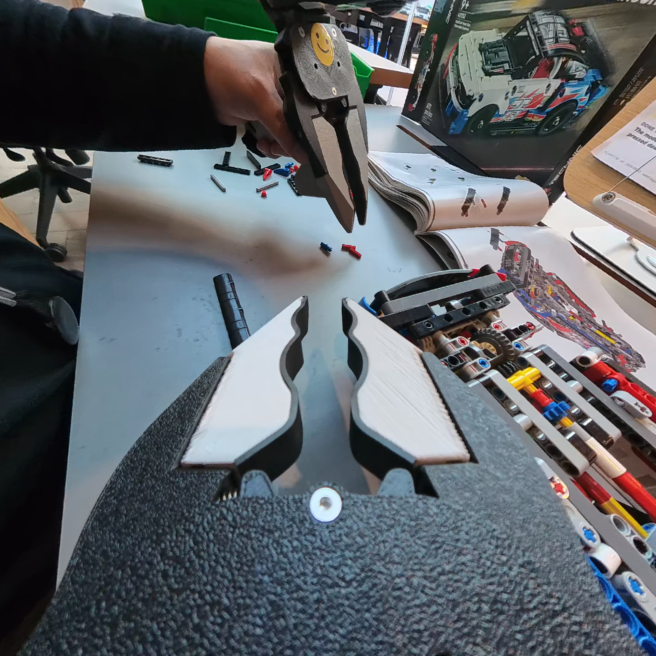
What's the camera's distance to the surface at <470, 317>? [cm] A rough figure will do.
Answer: roughly 17 centimetres
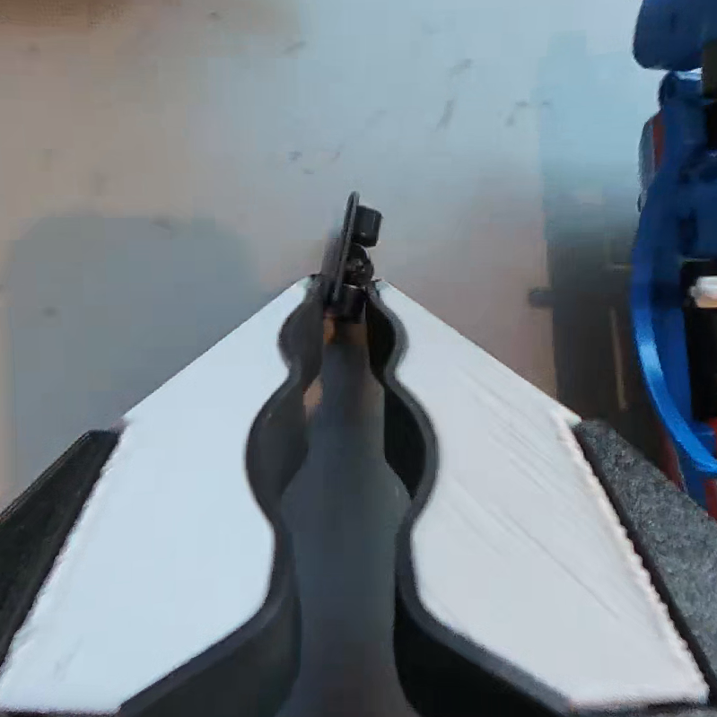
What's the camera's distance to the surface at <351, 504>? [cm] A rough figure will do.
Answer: roughly 15 centimetres
